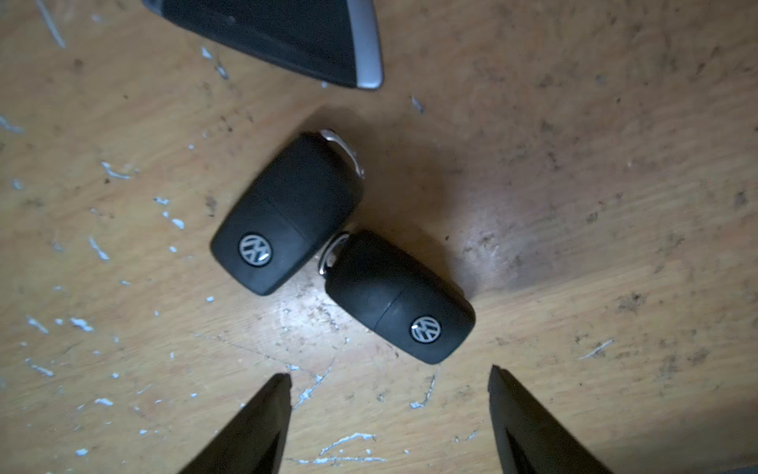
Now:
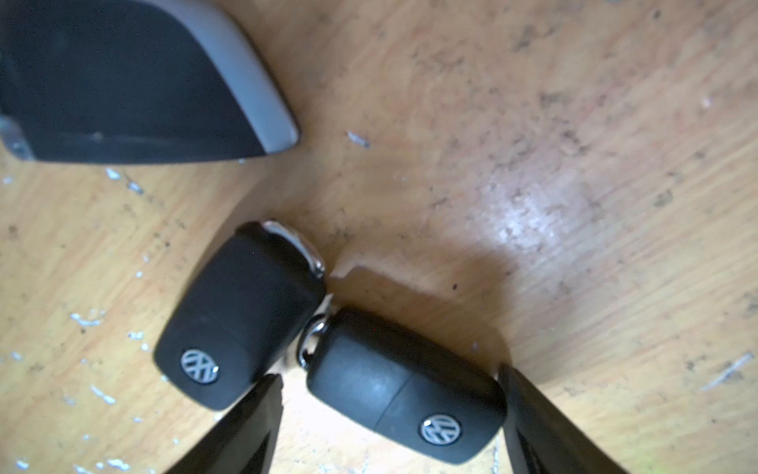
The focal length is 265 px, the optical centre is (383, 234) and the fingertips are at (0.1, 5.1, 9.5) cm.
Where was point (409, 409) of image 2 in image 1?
[405, 310]
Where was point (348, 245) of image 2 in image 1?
[380, 182]
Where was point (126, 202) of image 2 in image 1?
[207, 81]
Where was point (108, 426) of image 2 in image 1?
[89, 282]
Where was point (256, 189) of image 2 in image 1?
[326, 112]
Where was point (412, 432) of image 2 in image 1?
[404, 330]
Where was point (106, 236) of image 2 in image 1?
[174, 102]
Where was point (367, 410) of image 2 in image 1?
[372, 310]
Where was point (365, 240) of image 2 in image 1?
[395, 182]
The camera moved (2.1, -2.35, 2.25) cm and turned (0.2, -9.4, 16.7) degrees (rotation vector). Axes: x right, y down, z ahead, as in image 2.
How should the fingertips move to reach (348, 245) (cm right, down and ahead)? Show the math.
In image 1: (380, 182)
Lens distortion: small
Without the rotation = (380, 182) rotated by (-0.2, 9.4, -16.7) degrees = (408, 179)
Disparity in y = 179 - 245 = -66 px
Pixels from centre = 179 - 234 = -55 px
Depth = (focal length * move down - pixels from centre * move ahead) / disparity = (265 * (-2.35) - (-55) * 2.25) / (-66) = (-622.75 - (-123.75)) / (-66) = -499 / (-66) = 7.6 cm
Right of the camera = (x - centre x) * depth / focal length = (348 - 383) * 7.6 / 265 = -1.0 cm
Down from the camera = (y - centre y) * depth / focal length = (245 - 234) * 7.6 / 265 = 0.3 cm
Offset = (right, down, depth) - fingertips = (-1.0, 0.3, 7.6) - (0.1, 5.1, 9.5) = (-1.1, -4.8, -1.9) cm
Between the fingers? no
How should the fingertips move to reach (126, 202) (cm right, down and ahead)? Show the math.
In image 1: (207, 81)
Lens distortion: small
Without the rotation = (207, 81) rotated by (-0.2, 9.4, -16.7) degrees = (232, 142)
Disparity in x = 232 - 126 = 106 px
Pixels from centre = 232 - 383 = -151 px
Depth = (focal length * move right - pixels from centre * move ahead) / disparity = (265 * 2.1 - (-151) * 2.25) / 106 = (556.5 - (-339.75)) / 106 = 896.25 / 106 = 8.5 cm
Right of the camera = (x - centre x) * depth / focal length = (126 - 383) * 8.5 / 265 = -8.2 cm
Down from the camera = (y - centre y) * depth / focal length = (202 - 234) * 8.5 / 265 = -1.0 cm
Offset = (right, down, depth) - fingertips = (-8.2, -1.0, 8.5) - (0.1, 5.1, 9.5) = (-8.3, -6.1, -1.0) cm
Between the fingers? no
